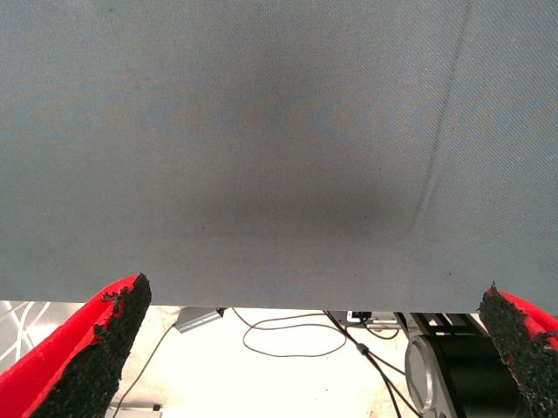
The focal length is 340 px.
The depth of the point at (85, 194) is 19.5 centimetres.
The estimated depth of the point at (185, 34) from the camera is 15.2 centimetres.
How much farther the point at (51, 226) is than the point at (437, 128) from the camera: 3.2 centimetres.
